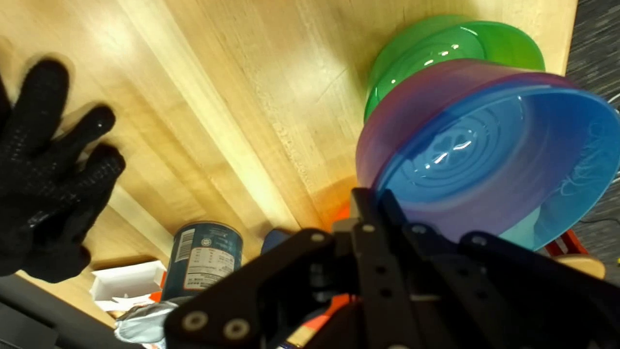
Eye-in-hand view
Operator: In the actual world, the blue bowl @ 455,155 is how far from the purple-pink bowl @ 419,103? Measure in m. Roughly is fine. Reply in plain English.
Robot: That's roughly 0.07m.
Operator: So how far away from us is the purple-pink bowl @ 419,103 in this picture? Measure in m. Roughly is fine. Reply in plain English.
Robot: 0.15m.
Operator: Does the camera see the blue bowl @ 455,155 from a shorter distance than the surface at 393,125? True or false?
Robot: false
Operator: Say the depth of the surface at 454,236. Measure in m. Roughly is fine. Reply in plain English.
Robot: Maybe 0.21m.
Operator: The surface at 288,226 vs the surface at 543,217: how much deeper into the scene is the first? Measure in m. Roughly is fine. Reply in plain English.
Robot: The surface at 288,226 is farther by 0.20m.
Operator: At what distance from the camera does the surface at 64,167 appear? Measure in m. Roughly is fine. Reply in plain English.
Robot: 0.29m, roughly.
